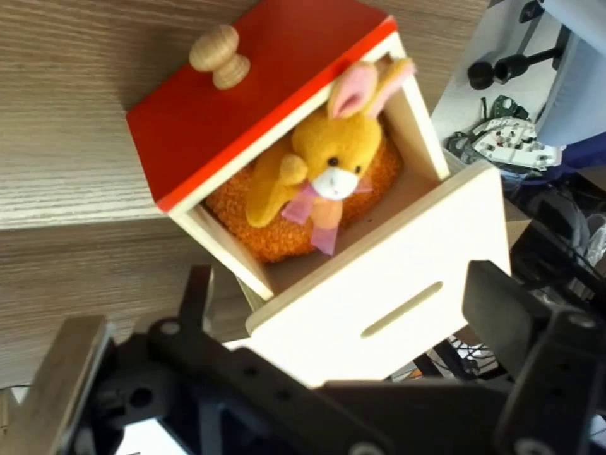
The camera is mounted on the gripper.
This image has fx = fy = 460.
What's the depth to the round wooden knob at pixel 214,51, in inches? 8.1 in
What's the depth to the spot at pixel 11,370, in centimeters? 33.7 cm
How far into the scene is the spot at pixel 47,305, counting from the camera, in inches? 12.3 in
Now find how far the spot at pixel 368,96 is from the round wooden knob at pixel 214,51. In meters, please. 0.072 m
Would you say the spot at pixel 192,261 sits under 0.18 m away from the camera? nope
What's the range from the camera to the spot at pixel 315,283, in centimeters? 24.4 cm
